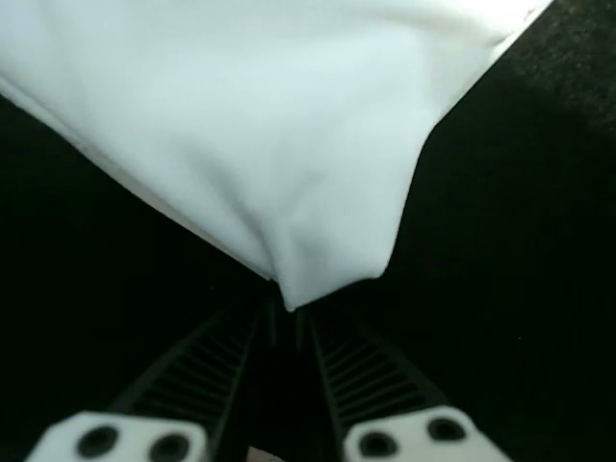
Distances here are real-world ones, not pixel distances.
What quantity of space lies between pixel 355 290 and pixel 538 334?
6.9cm

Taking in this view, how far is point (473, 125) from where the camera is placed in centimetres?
12.5

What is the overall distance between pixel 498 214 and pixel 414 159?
3.3 centimetres

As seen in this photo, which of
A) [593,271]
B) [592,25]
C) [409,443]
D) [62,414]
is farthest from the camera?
[62,414]

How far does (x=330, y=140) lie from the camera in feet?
0.424

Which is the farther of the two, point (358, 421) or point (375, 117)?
point (375, 117)

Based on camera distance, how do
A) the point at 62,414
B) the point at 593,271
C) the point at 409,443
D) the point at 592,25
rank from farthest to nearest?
the point at 62,414, the point at 593,271, the point at 592,25, the point at 409,443

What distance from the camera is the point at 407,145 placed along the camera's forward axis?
13.0cm

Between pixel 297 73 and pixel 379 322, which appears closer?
pixel 297 73

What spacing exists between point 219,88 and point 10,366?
0.470ft

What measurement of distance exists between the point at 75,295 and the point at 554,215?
0.165 meters

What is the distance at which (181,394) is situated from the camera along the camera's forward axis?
9.2cm

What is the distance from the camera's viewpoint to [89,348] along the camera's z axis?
16.8 centimetres

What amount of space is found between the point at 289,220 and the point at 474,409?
4.40 inches

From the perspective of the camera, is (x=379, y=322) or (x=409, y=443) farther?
(x=379, y=322)

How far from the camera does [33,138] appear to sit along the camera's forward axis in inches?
5.17

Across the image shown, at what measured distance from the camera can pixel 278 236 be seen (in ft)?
0.457

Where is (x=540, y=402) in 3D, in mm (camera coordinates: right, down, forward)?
(88, 68, 174)

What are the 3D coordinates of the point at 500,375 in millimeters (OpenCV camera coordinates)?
(70, 56, 168)

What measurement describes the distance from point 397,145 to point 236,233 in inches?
2.29

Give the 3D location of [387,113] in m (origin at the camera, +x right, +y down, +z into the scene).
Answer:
(0.020, -0.034, 0.126)

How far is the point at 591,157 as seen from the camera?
0.128 metres

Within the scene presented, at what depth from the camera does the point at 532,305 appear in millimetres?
152
